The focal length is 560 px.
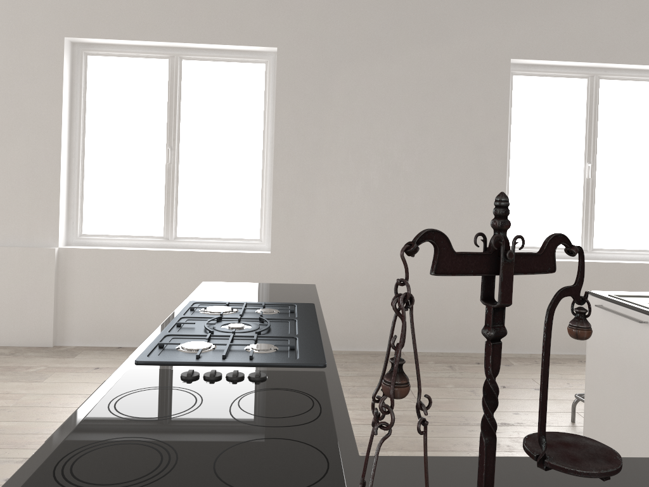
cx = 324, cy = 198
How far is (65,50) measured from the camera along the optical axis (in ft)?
15.5

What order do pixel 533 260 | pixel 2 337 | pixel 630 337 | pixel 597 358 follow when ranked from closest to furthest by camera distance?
pixel 533 260 → pixel 630 337 → pixel 597 358 → pixel 2 337

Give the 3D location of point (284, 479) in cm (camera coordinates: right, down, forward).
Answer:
(-6, 46, 91)

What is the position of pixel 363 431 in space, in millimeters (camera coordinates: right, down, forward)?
(224, 1335, 3213)

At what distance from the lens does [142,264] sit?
477 cm

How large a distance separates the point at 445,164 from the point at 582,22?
5.77 ft

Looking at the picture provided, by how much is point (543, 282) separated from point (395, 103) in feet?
6.76

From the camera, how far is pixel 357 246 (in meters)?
4.87

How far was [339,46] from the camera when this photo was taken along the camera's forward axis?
4.84m

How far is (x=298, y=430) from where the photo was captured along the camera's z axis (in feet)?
3.61

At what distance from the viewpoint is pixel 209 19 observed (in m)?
4.77

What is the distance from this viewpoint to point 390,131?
4.88m

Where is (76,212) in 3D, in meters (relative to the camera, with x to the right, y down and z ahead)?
(-2.16, 0.12, 4.88)

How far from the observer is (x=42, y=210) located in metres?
4.71

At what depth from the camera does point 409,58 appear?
488 cm

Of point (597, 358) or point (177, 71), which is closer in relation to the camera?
point (597, 358)

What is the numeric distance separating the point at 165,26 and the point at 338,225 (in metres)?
2.24

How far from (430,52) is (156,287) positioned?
3110 millimetres

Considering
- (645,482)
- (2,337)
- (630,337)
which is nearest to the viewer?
(645,482)

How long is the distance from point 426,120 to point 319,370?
370 centimetres

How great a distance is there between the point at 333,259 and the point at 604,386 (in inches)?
97.9

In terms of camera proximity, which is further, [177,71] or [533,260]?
[177,71]
